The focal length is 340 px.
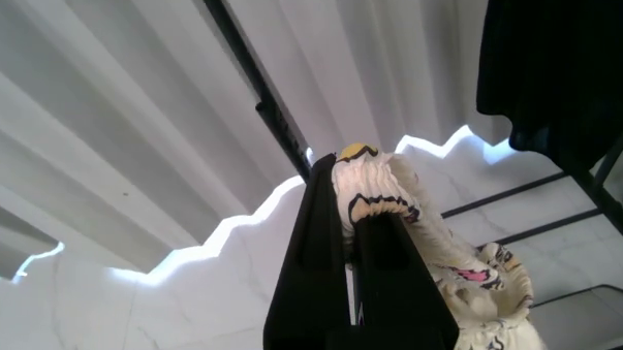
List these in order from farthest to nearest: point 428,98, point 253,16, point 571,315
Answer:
point 428,98
point 253,16
point 571,315

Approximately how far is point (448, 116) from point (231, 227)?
907 mm

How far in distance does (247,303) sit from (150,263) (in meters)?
0.483

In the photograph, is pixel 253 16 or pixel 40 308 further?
pixel 40 308

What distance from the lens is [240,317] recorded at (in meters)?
1.091

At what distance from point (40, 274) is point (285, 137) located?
1.552 metres

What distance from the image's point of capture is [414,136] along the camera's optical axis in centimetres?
126.2

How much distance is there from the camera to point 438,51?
997 millimetres

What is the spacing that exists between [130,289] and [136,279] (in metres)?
0.042

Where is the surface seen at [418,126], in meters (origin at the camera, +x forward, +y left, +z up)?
(1.232, -0.394, 0.178)

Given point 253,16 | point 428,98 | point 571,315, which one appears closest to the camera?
point 571,315

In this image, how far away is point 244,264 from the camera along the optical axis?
3.934 feet

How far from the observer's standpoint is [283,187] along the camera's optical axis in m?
1.329

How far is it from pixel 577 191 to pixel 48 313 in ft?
6.413

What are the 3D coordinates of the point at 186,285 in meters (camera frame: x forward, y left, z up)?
(1.223, 0.454, -0.403)

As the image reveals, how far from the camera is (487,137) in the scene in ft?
3.820

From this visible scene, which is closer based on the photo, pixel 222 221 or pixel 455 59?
pixel 455 59

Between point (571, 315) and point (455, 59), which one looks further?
point (455, 59)

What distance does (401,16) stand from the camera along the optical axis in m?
0.905

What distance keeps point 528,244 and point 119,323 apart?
1385mm

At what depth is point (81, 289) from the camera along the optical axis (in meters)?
1.359

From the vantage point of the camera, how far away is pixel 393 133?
1.245 metres

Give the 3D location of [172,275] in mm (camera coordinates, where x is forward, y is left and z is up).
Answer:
(1267, 526, -379)
